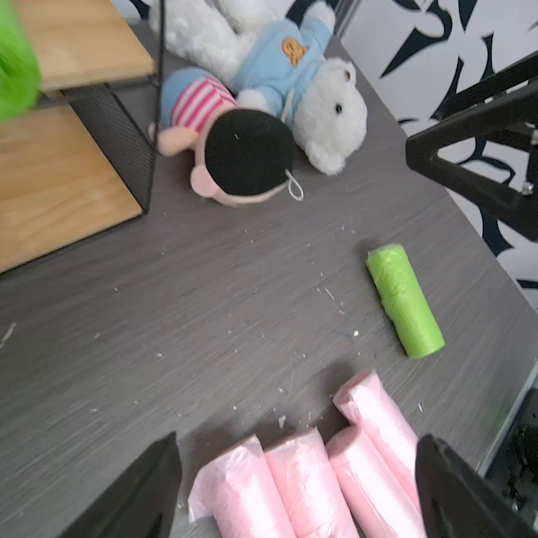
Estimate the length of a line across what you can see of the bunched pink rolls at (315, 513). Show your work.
Real size: about 4.9 cm
Opposite edges: (292, 523), (346, 502)
Size in the image = sqrt((346 - 292)^2 + (523 - 502)^2) = 58 px
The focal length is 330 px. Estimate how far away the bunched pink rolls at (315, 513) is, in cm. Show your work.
Depth = focal length * real size / size in the image = 330 * 4.9 / 58 = 27.9 cm
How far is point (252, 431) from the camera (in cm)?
30.8
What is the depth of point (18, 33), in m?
0.137
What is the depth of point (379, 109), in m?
0.659
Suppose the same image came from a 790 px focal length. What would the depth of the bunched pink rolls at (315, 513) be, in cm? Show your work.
Depth = focal length * real size / size in the image = 790 * 4.9 / 58 = 66.7 cm
